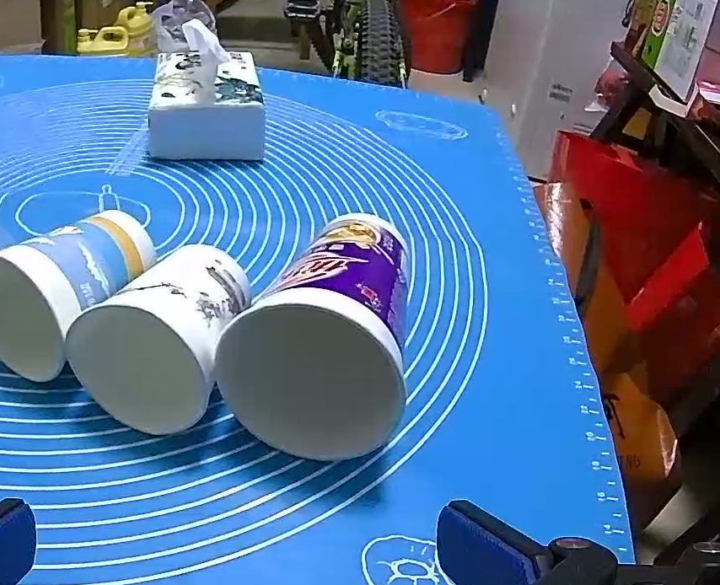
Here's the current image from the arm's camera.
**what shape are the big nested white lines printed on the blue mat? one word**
circles

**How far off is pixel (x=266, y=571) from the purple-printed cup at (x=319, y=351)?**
About 9.2 cm

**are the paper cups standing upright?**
no, they're on their sides

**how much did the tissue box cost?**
can't tell from the photo

